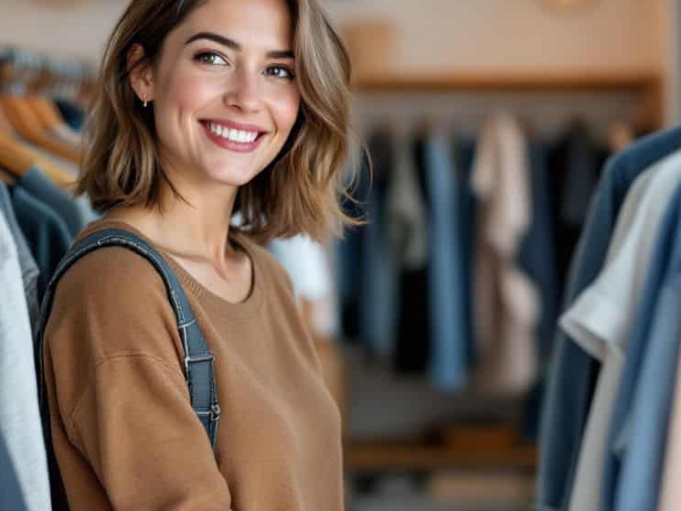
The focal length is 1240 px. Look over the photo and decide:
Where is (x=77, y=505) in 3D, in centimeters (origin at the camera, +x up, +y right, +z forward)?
(-27, -29, 138)

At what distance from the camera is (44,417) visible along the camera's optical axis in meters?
1.43

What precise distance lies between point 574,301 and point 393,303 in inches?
113

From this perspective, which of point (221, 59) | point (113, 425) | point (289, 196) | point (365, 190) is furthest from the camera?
point (365, 190)

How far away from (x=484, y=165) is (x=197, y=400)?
3.22m

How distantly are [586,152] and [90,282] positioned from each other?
3.42m

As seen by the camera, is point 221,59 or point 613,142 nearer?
point 221,59

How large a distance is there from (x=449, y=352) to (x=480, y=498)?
0.75m

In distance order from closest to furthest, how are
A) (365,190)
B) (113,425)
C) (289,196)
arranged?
(113,425) → (289,196) → (365,190)

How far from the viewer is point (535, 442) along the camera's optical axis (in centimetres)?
494

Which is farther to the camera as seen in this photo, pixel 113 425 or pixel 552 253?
pixel 552 253

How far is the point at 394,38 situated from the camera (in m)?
5.02

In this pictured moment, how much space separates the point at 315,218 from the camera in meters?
1.85

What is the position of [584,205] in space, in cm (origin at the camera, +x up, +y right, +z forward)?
(18, 88, 445)

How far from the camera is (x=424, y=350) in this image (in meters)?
4.59

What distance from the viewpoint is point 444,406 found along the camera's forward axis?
17.0 feet

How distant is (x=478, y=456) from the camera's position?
489 cm

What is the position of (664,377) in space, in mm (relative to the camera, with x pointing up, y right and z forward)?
(-138, 364, 1393)

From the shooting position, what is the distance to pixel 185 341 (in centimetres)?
138

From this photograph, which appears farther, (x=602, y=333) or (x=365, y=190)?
(x=365, y=190)

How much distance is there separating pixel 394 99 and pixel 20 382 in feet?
12.9

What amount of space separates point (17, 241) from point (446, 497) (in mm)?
3646

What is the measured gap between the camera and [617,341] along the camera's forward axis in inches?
58.0
